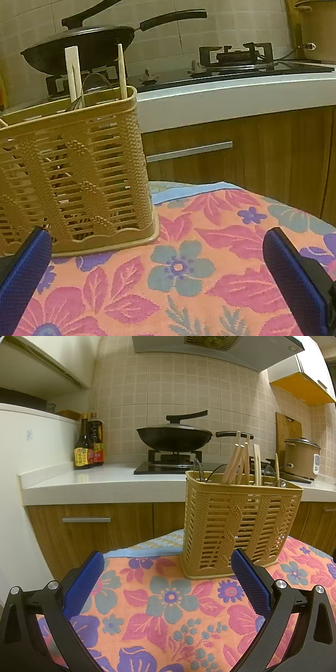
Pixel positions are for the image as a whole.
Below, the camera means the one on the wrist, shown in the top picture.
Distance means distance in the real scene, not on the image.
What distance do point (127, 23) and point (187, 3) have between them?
0.237 metres

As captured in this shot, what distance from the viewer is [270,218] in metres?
0.260

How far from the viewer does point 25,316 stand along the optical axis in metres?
0.177

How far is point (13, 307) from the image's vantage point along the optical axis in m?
0.069

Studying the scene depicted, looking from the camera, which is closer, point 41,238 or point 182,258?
point 41,238

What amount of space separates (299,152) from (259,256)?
1.026 feet

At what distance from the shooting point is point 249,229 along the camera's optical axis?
0.831 ft

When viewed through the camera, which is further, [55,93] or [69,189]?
[55,93]

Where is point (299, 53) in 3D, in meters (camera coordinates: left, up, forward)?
(-0.521, 0.443, 0.861)

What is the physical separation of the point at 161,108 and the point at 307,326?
34.9cm

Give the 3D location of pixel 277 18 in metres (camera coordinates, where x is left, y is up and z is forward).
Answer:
(-0.449, 0.602, 0.867)

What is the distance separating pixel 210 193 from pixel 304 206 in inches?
12.62

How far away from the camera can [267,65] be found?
1.949 ft

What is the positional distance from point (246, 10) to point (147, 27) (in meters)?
0.503

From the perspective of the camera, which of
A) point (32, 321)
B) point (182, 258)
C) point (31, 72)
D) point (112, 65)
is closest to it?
point (32, 321)

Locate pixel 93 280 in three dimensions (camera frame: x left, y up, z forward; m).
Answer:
(0.068, -0.104, 0.218)

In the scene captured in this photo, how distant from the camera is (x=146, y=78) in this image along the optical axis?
1.613 feet

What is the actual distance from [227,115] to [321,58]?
22.99 inches

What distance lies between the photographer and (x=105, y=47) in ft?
1.847

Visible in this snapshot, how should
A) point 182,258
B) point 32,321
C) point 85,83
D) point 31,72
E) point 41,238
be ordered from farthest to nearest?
point 31,72
point 85,83
point 182,258
point 32,321
point 41,238

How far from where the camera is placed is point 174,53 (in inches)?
35.46

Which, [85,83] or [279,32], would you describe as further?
[279,32]

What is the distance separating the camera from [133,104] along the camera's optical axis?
7.90 inches
